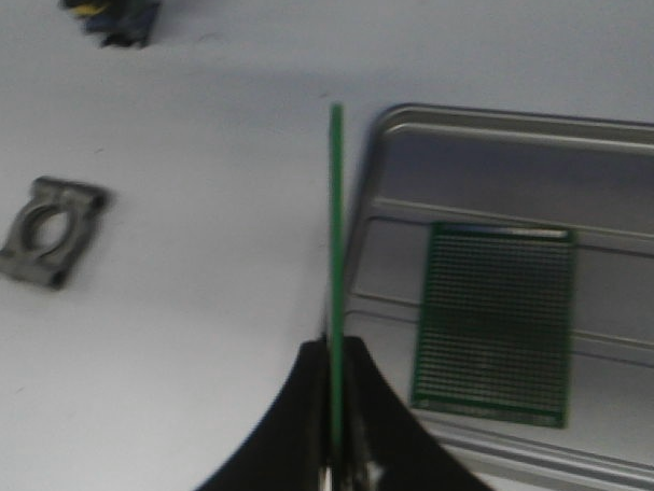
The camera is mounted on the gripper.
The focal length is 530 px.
Input: How far does point (620, 48) lie from the point of view of this shot?
A) 257 millimetres
B) 531 millimetres
C) 125 millimetres
Output: A
Input: closer to camera: point (548, 436) or point (157, 144)?
A) point (548, 436)
B) point (157, 144)
Output: A
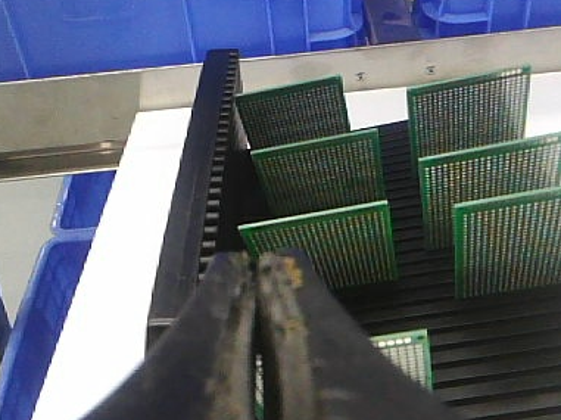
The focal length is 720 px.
Input: How far does point (118, 87) lie from the point of view of this shot?
A) 1101 millimetres
B) 586 millimetres
Output: B
Input: closer to camera: point (408, 50) or point (187, 358)?
A) point (408, 50)
B) point (187, 358)
Output: B
